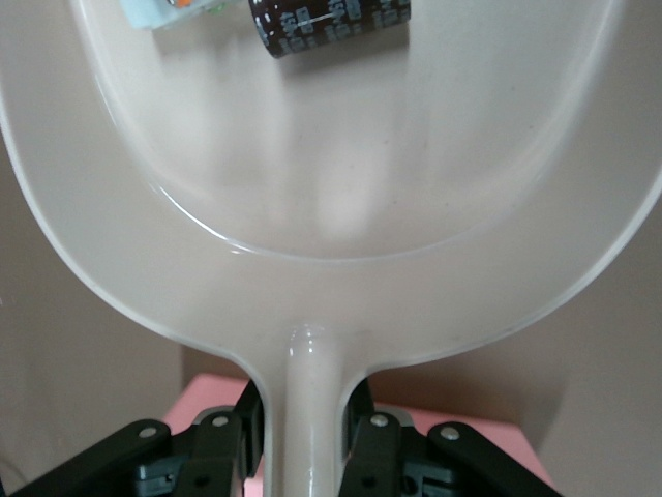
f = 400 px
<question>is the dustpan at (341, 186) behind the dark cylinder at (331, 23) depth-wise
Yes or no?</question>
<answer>Yes</answer>
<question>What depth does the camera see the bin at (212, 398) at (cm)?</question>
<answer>32.2 centimeters</answer>
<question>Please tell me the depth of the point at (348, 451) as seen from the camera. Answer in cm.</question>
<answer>13.3 centimeters</answer>
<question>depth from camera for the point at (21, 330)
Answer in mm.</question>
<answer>361 millimeters</answer>
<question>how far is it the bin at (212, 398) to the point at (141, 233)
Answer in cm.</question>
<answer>21.6 centimeters</answer>
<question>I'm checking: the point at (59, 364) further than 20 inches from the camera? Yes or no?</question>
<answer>No</answer>
